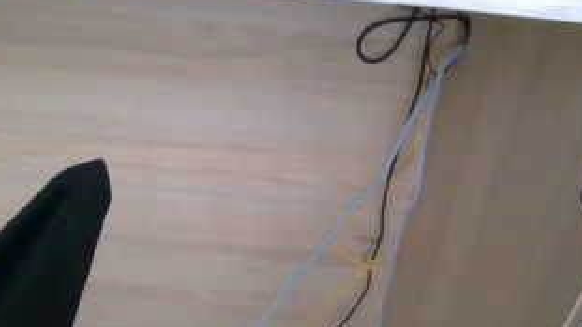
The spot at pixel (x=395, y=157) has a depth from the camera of 34 in.
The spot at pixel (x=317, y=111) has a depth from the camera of 34 in.
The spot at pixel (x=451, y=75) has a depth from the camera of 31 in.
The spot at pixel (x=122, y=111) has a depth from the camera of 34 in.
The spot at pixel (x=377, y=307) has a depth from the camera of 41 in.
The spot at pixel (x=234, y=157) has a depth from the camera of 36 in.
